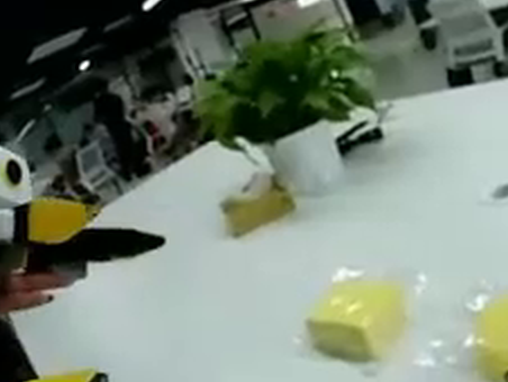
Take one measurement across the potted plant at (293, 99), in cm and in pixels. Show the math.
Real size ≈ 28.9 cm
Opposite edges: (261, 148), (338, 32)
Size in pixels = sqrt((338 - 261)^2 + (148 - 32)^2) = 139 px
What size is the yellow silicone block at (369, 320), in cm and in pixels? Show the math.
Real size ≈ 9.6 cm
Opposite edges: (309, 320), (403, 320)
Size in pixels = 403 - 309 = 94 px
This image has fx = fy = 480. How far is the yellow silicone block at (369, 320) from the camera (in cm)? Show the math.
Depth = focal length * real size / size in pixels = 480 * 9.6 / 94 = 49.0 cm
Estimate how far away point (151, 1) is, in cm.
544.4
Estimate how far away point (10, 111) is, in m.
5.371
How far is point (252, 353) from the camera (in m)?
0.530
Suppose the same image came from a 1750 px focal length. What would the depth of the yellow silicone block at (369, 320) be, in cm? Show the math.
Depth = focal length * real size / size in pixels = 1750 * 9.6 / 94 = 178.7 cm
